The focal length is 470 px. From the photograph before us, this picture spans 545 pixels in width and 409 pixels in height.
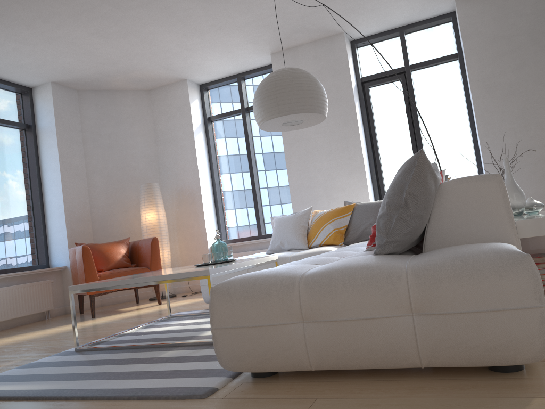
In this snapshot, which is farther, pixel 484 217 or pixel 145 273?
pixel 145 273

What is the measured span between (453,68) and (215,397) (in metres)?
5.28

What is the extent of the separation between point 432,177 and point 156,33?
416 centimetres

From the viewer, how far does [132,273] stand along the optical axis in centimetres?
534

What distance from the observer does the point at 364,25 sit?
5753 millimetres

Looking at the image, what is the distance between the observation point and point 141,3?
4565 mm

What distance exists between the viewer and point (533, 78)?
5072 mm

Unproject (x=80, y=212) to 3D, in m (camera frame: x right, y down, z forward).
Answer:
(-2.55, 0.11, 6.26)

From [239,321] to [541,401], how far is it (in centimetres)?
106

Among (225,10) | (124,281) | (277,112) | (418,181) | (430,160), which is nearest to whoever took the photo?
(418,181)

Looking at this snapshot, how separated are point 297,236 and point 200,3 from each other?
2.52m

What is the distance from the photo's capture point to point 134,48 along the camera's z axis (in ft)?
18.1

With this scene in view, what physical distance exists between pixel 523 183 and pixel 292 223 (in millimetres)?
2547

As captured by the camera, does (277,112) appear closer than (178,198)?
Yes

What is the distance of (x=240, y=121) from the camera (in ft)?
22.6

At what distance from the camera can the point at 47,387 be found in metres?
2.27

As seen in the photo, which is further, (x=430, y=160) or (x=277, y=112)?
(x=430, y=160)

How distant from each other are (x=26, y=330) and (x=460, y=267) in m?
4.61

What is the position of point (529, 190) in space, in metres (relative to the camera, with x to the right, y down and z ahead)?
(2.76, -0.15, 5.06)

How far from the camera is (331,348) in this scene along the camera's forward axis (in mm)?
1775

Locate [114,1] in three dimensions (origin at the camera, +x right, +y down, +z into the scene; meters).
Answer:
(-1.50, -1.92, 4.46)

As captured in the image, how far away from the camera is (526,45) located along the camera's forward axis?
5.10 m

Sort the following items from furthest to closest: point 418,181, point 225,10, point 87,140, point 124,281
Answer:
1. point 87,140
2. point 225,10
3. point 124,281
4. point 418,181
